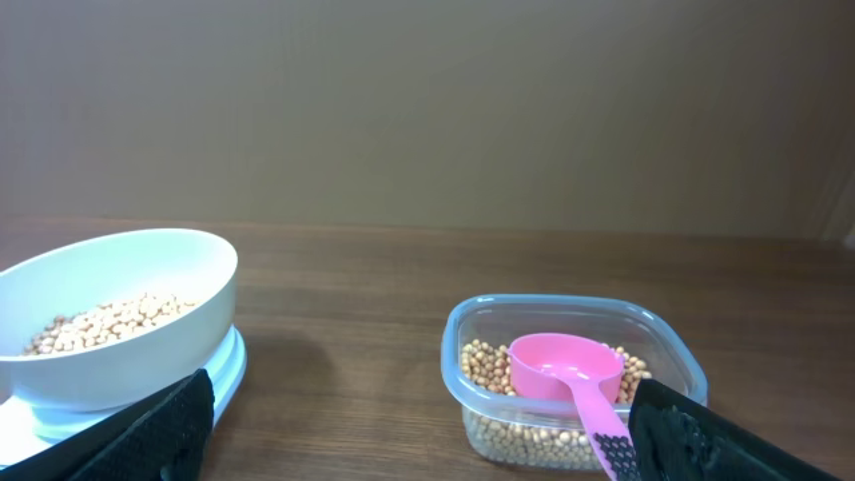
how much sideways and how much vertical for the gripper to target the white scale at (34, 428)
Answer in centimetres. 24.9 centimeters to the left and 15.2 centimeters down in the tool frame.
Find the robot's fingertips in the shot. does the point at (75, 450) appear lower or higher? In the shot, the point at (75, 450) appears lower than the robot's fingertips.
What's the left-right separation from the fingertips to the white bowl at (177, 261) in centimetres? Close to 21.9 centimeters to the left.
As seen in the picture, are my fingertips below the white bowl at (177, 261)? Yes.
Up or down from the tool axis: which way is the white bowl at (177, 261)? To aim directly at the white bowl at (177, 261), the end effector must shift, in its own frame, down.
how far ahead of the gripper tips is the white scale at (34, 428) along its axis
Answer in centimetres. About 12.6 centimeters, forward only.
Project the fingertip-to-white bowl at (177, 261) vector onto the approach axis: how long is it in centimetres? About 26.5 centimeters, forward only.
